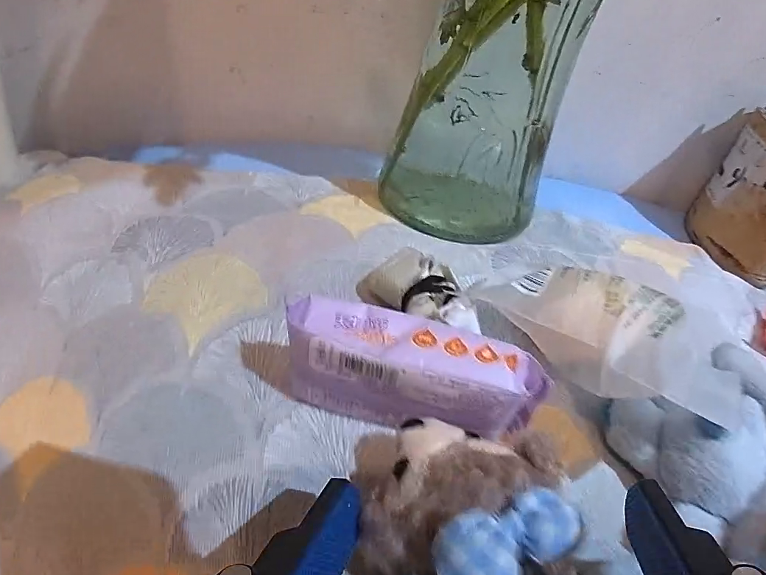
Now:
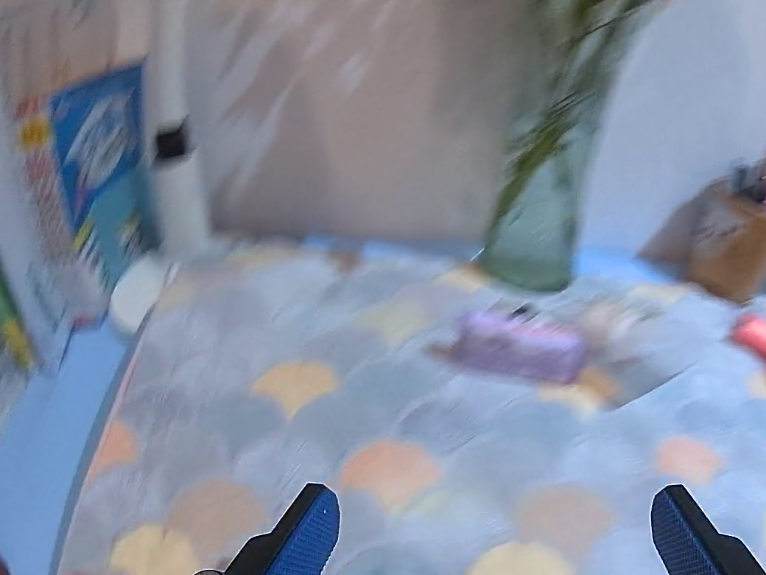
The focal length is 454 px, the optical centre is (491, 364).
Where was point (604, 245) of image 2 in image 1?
[576, 172]
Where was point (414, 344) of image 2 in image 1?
[227, 343]
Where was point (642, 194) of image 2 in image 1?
[647, 108]
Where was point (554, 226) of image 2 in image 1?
[504, 135]
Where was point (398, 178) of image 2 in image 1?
[271, 50]
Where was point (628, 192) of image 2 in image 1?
[628, 100]
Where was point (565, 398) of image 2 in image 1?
hidden
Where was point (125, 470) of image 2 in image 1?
out of view
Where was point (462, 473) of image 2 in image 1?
out of view
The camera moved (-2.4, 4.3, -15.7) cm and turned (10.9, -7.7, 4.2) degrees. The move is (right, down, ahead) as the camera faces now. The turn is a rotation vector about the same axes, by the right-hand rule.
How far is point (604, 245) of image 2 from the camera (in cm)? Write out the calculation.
Match in image 1: (576, 172)
Lens distortion: too large to triangulate
Estimated depth ≈ 48.8 cm
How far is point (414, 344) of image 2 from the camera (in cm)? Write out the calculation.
Match in image 1: (227, 343)
Lens distortion: too large to triangulate
Estimated depth ≈ 31.9 cm
